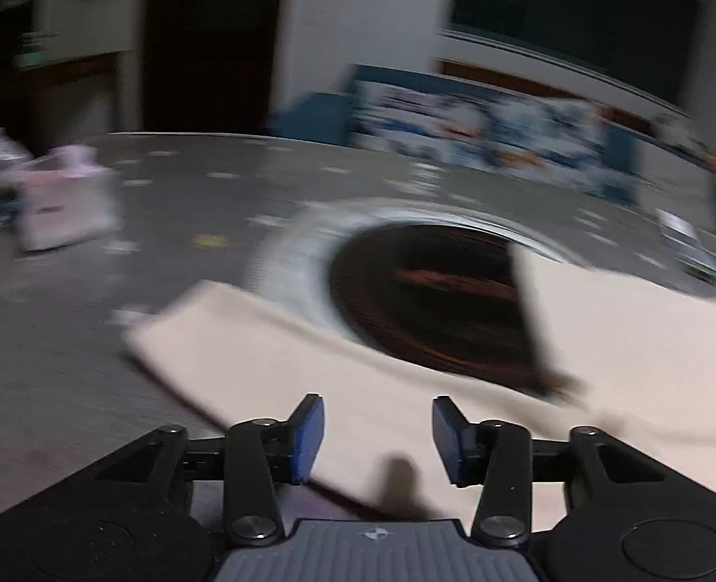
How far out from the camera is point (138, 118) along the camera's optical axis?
2276 millimetres

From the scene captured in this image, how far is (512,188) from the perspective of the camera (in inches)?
21.89

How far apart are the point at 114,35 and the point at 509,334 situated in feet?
8.514

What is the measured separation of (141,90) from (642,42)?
11.513ft

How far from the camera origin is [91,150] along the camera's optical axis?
46.9 cm

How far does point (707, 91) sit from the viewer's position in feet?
6.329

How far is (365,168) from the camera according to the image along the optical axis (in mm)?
511

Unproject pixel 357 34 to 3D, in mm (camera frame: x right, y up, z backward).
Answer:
(-15, 1282, -1856)

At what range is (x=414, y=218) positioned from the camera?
413 millimetres

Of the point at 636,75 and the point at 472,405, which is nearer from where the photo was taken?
the point at 472,405

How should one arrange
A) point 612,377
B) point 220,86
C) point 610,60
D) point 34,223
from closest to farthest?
point 612,377
point 34,223
point 220,86
point 610,60

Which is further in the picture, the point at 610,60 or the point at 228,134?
the point at 610,60

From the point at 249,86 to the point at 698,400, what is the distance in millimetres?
2371

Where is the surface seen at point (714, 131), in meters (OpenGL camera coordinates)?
(2.315, 1.077, -1.907)

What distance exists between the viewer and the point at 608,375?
0.233 m

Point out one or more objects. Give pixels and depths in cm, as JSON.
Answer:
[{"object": "garment", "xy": [634, 357], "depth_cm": 24.4}]

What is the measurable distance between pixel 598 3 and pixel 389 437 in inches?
132.20

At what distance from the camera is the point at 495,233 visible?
41.5cm
